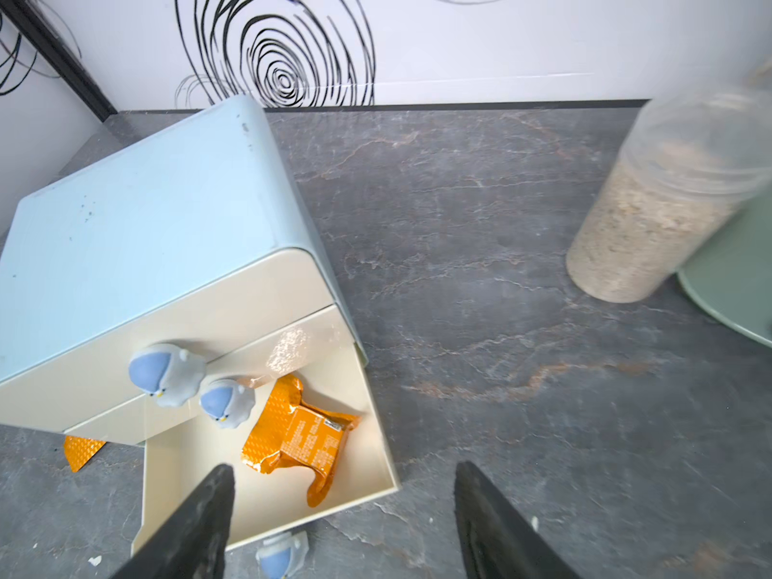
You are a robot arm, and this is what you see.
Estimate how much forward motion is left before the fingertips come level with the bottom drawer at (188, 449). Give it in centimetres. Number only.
12.0

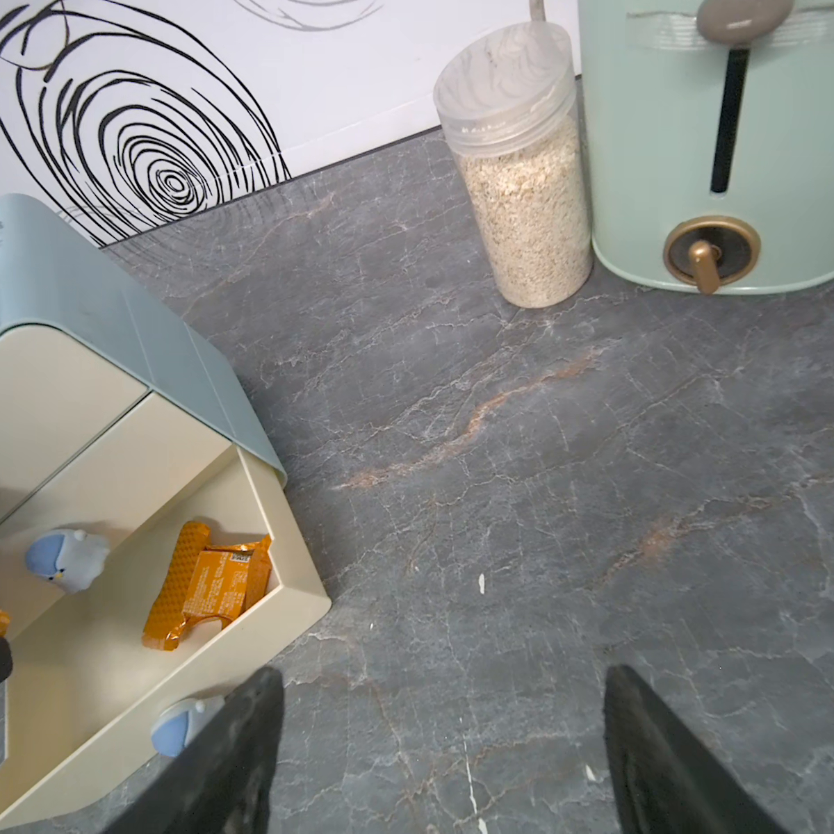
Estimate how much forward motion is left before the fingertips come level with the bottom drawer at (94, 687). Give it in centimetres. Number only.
12.1

